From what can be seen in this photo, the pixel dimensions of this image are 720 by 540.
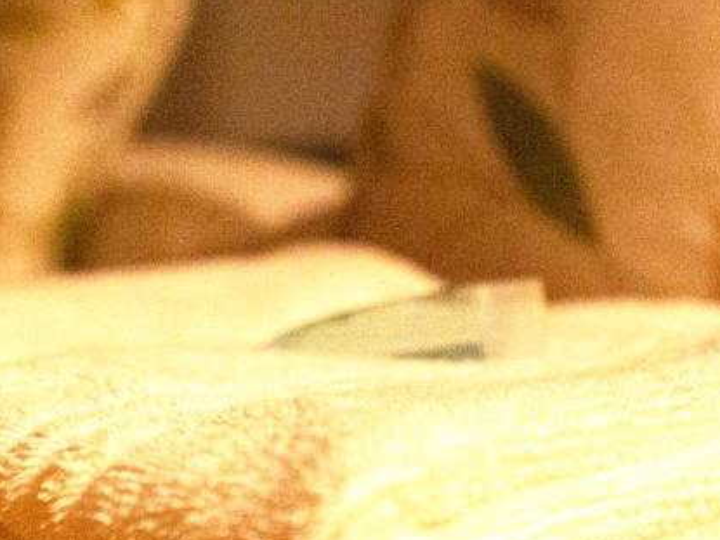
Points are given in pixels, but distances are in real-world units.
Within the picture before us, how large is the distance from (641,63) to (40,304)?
0.38 meters

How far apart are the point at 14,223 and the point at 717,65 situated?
74 centimetres

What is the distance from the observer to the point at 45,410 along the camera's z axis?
363 mm

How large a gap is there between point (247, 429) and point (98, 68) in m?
0.95

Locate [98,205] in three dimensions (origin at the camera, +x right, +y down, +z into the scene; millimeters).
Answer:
(-269, -66, 1232)

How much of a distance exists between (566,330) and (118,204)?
718 mm

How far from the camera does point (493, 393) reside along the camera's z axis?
35cm

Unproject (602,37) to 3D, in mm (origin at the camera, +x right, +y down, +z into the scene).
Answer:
(148, -142, 745)

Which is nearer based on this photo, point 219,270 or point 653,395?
point 653,395

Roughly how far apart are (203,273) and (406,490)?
1.55ft

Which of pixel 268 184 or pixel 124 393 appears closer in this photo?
pixel 124 393

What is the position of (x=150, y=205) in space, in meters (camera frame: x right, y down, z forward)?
(-0.20, -0.06, 1.17)

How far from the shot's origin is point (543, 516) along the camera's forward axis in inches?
12.8

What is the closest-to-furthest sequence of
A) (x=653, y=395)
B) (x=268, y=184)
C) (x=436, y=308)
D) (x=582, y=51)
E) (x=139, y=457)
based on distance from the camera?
(x=139, y=457), (x=653, y=395), (x=436, y=308), (x=582, y=51), (x=268, y=184)

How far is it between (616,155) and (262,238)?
394mm

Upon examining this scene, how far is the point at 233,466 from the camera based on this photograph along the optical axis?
0.30 metres

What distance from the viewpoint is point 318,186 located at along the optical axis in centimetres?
107

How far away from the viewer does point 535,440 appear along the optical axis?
0.32 meters

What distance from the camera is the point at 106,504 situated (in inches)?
12.1

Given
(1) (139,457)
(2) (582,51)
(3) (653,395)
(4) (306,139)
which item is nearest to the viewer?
(1) (139,457)

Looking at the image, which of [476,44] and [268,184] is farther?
[268,184]

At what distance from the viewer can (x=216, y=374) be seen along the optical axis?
44cm

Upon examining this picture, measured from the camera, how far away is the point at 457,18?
836 millimetres
